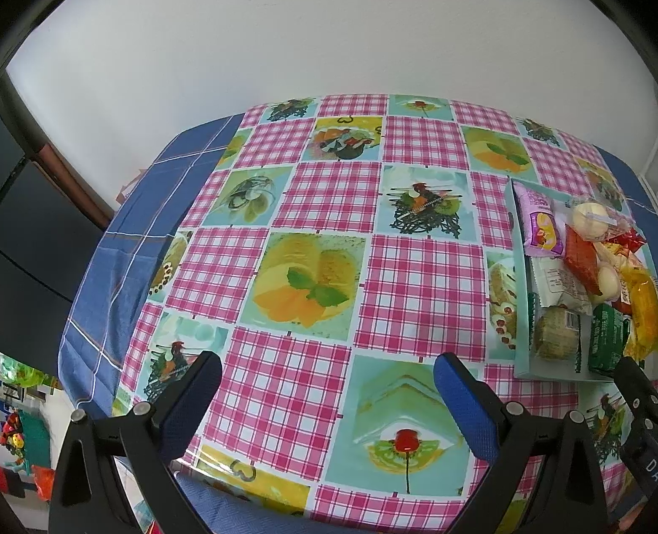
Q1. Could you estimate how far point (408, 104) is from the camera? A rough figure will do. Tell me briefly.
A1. Along the camera's viewing axis, point (408, 104) is 38 centimeters out.

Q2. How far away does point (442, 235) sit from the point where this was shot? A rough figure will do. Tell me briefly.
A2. Measured from the camera, point (442, 235) is 26 centimeters away.

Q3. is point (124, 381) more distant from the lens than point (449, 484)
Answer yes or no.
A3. yes

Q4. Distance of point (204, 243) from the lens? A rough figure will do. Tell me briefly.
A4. The camera's distance to point (204, 243) comes out to 32 centimeters.

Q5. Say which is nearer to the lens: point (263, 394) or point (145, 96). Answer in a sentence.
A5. Point (263, 394) and point (145, 96) differ in depth, and the closer of them is point (263, 394).

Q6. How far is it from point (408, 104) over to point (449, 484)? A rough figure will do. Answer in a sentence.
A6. The direct distance between point (408, 104) and point (449, 484) works out to 53 centimeters.

